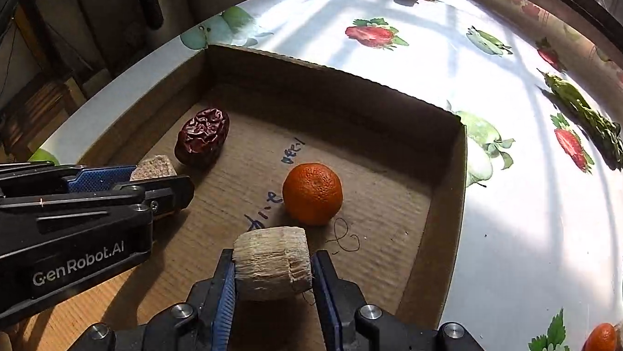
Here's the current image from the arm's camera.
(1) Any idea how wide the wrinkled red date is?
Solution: 1.1 inches.
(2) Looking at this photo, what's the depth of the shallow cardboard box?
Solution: 5.1 inches.
